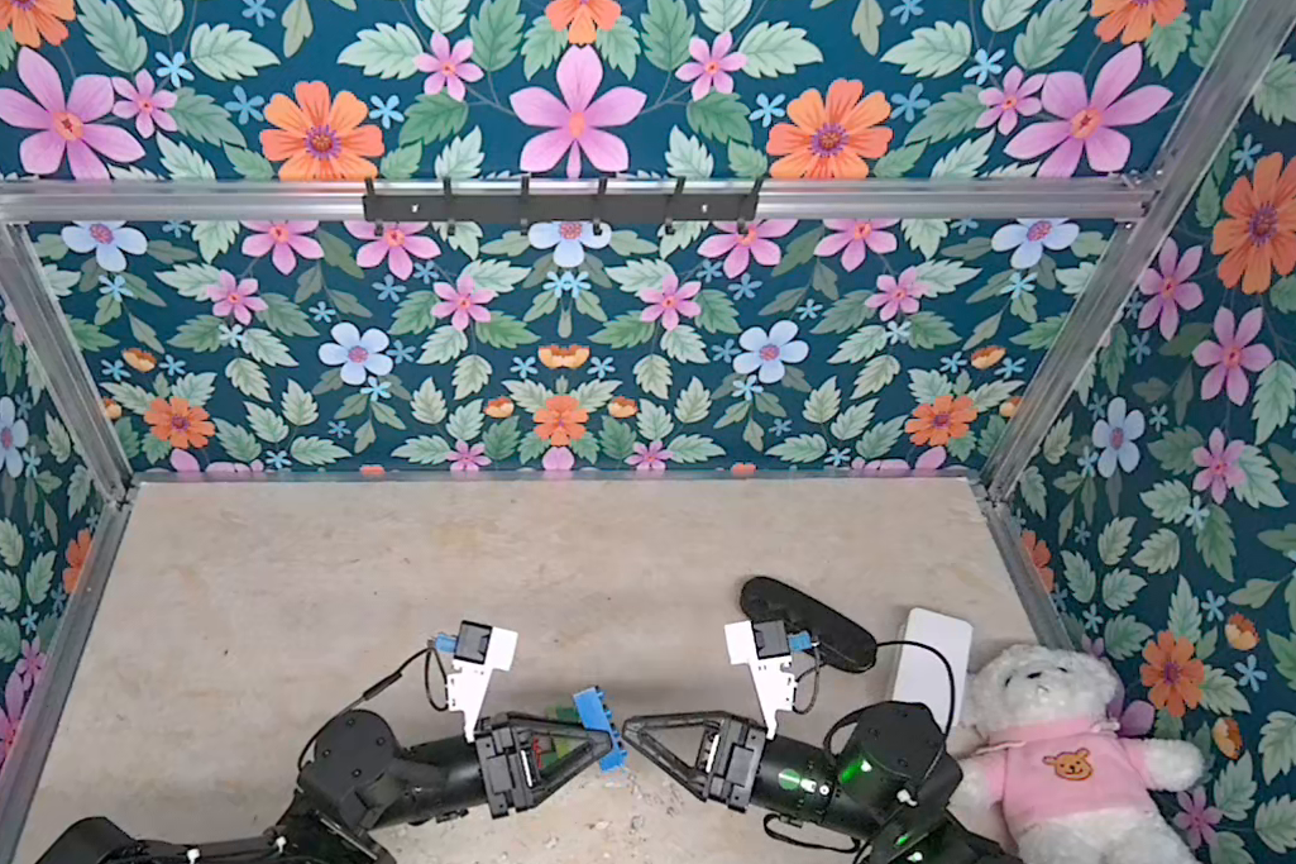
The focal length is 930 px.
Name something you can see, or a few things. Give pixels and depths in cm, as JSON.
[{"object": "black hook rail", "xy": [450, 208], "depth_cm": 93.7}]
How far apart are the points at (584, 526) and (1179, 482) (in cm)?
63.4
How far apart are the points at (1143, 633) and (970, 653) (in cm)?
19.4
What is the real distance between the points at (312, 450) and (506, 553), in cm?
30.6
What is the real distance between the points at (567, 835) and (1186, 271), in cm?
84.1
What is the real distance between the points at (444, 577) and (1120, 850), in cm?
73.8
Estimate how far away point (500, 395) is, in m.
1.168
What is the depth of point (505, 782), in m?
0.681
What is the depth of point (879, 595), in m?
1.104
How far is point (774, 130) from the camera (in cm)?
91.0
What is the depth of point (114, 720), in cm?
100.0
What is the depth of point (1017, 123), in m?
0.904
